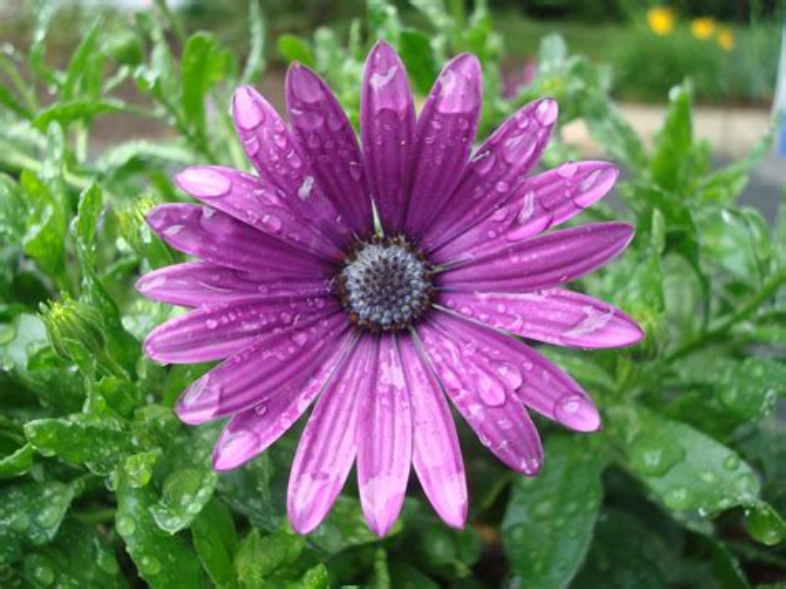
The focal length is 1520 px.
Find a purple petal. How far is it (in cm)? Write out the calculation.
Pixel: (385, 442)
Edge pixels: (380, 536), (390, 335)
Apparent size = √((390 - 380)² + (536 - 335)²) = 201 px
Actual size ≈ 2.5 cm
Depth = focal length × actual size / apparent size = 1520 × 2.5 / 201 = 18.9 cm
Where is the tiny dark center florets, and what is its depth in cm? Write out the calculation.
Pixel: (385, 284)
Edge pixels: (359, 326), (410, 244)
Apparent size = √((410 - 359)² + (326 - 244)²) = 97 px
Actual size ≈ 1.4 cm
Depth = focal length × actual size / apparent size = 1520 × 1.4 / 97 = 21.9 cm
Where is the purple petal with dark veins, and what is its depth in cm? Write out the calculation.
Pixel: (549, 317)
Edge pixels: (440, 299), (642, 332)
Apparent size = √((642 - 440)² + (332 - 299)²) = 205 px
Actual size ≈ 2.5 cm
Depth = focal length × actual size / apparent size = 1520 × 2.5 / 205 = 18.5 cm
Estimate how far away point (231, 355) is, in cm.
18.2
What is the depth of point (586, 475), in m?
0.225
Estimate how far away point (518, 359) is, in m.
0.188
